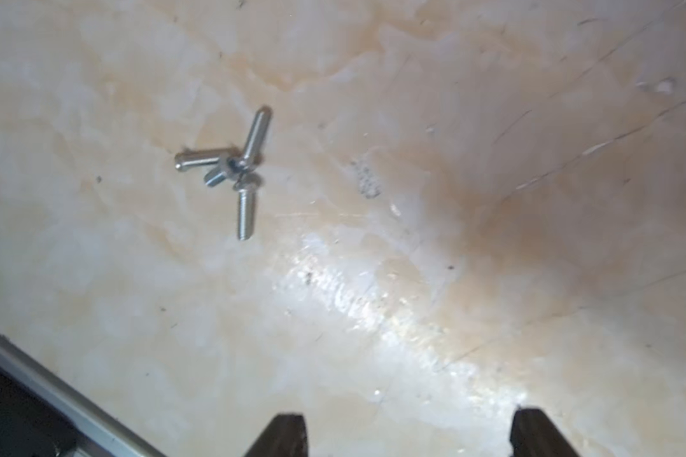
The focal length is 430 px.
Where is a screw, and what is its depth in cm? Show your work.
Pixel: (248, 184)
Endpoints: (238, 239), (249, 173)
Size in the image = √((249 − 238)² + (239 − 173)²) = 67 px
True size ≈ 2.8 cm
Distance from the camera = focal length × true size / size in the image = 430 × 2.8 / 67 = 18.0 cm
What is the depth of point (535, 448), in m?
0.085
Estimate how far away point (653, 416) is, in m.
0.177
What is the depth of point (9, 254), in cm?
20.4
